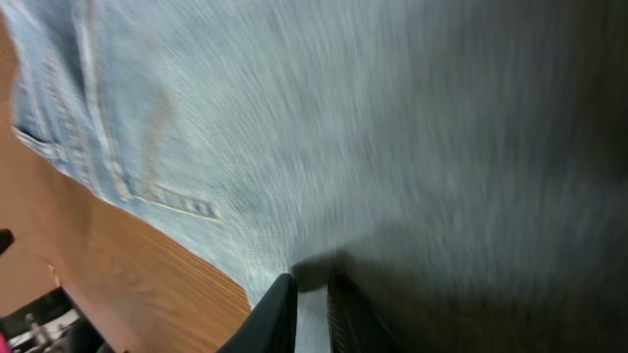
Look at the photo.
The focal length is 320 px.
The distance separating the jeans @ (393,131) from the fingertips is 5.3 cm.
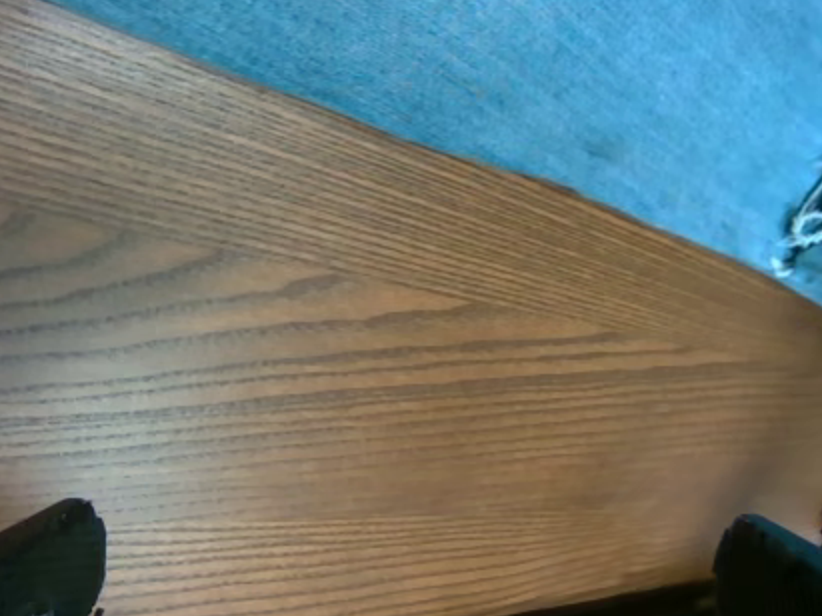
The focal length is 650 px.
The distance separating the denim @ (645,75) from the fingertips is 26.5 cm.
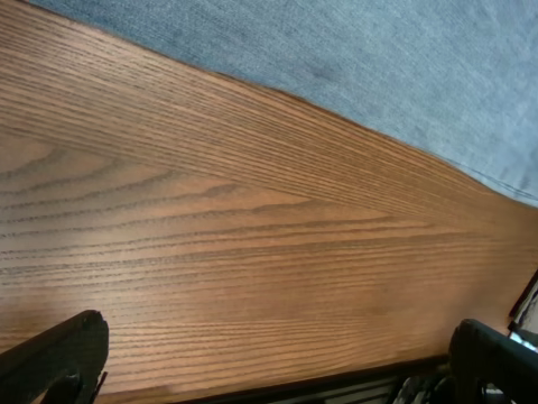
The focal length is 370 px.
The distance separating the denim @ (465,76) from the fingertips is 32.8 cm.
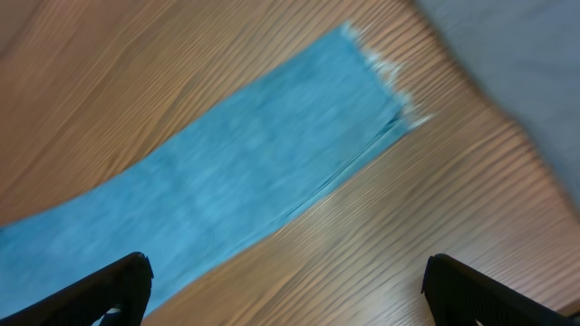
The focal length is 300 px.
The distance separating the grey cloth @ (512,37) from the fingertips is 33.2 cm.
